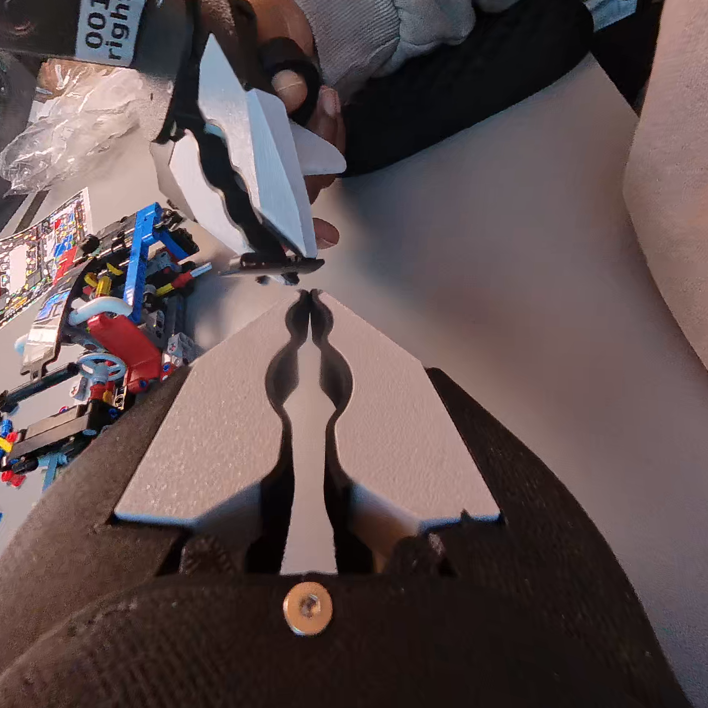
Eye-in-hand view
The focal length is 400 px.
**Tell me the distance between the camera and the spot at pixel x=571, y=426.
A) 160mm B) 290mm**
A) 160mm

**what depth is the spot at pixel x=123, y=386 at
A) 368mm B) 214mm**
B) 214mm

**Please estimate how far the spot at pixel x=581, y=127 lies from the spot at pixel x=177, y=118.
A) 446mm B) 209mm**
B) 209mm

